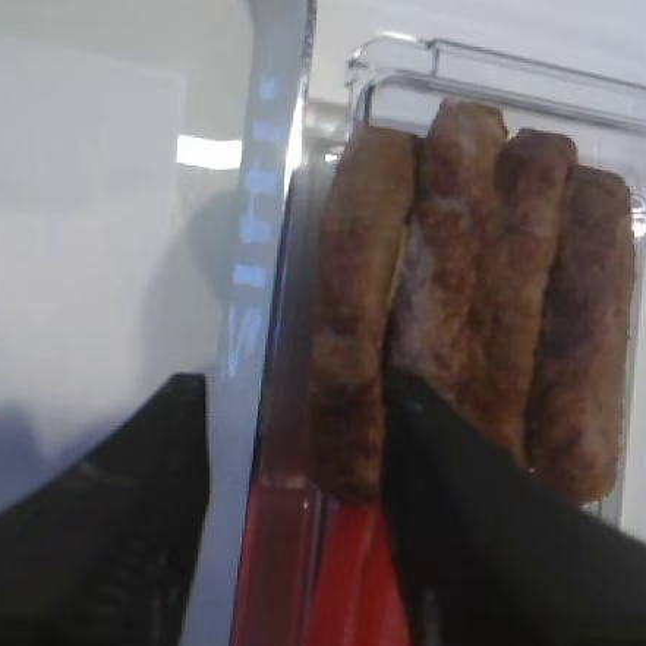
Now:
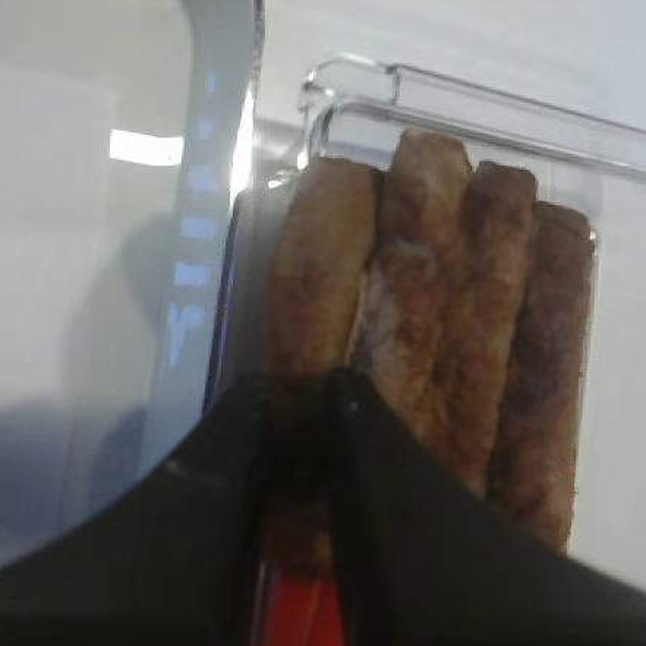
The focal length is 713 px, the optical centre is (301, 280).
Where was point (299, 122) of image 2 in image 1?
[346, 98]
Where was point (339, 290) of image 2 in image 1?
[380, 241]
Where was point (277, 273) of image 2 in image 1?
[325, 227]
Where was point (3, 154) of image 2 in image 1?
[86, 138]
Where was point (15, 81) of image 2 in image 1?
[95, 72]
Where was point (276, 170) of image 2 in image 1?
[327, 148]
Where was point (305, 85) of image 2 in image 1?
[350, 62]
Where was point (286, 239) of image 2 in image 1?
[333, 198]
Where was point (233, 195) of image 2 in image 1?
[288, 174]
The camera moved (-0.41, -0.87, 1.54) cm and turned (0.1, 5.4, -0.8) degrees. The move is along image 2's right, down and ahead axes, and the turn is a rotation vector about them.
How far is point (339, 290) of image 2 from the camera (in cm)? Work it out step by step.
Same point in image 1: (380, 241)
Lens distortion: small
With the camera's turn undone = (380, 241) rotated by (-0.1, -5.4, 0.8) degrees = (313, 243)
Disparity in y = 243 - 290 = -47 px
Pixels from centre = 243 - 280 = -37 px
Depth = (focal length · move down - pixels from centre · move ahead) / disparity = (713 · (-0.87) - (-37) · 1.54) / (-47) = (-620.31 - (-56.98)) / (-47) = -563.33 / (-47) = 12.0 cm
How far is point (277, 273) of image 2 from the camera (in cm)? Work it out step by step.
Same point in image 1: (325, 227)
Lens distortion: small
With the camera's turn undone = (325, 227) rotated by (-0.1, -5.4, 0.8) degrees = (258, 228)
Disparity in y = 228 - 273 = -45 px
Pixels from centre = 228 - 280 = -52 px
Depth = (focal length · move down - pixels from centre · move ahead) / disparity = (713 · (-0.87) - (-52) · 1.54) / (-45) = (-620.31 - (-80.08)) / (-45) = -540.23 / (-45) = 12.0 cm
